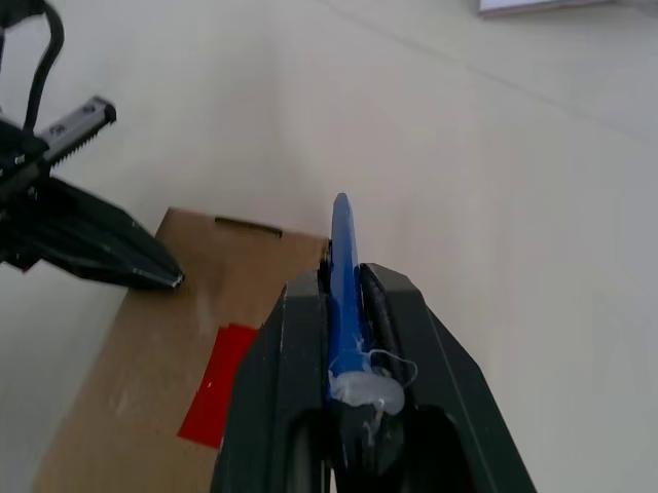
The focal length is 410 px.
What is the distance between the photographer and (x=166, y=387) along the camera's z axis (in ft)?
0.524

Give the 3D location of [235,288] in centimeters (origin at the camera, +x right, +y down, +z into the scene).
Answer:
(-3.8, 1.8, 17.6)

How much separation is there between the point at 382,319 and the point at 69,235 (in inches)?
6.07

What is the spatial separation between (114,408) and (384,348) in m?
0.137

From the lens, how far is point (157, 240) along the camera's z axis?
0.609 ft

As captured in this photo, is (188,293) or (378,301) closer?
(378,301)

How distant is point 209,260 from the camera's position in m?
0.183

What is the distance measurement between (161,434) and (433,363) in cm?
13.0

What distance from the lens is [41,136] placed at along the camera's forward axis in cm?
17.2

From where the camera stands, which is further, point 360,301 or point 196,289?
point 196,289

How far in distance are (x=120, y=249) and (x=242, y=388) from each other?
0.138m

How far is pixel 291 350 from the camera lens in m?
0.064

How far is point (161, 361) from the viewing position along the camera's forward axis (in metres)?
0.165

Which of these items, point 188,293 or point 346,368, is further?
point 188,293

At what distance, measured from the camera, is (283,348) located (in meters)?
0.064

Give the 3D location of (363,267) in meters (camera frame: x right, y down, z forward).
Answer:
(0.009, 0.005, 0.091)

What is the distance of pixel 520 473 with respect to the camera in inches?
2.07

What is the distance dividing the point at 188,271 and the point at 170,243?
18mm

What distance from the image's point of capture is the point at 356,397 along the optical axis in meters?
0.058

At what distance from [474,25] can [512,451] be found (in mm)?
356

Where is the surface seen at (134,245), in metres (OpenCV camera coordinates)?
(-0.083, 0.000, 0.177)
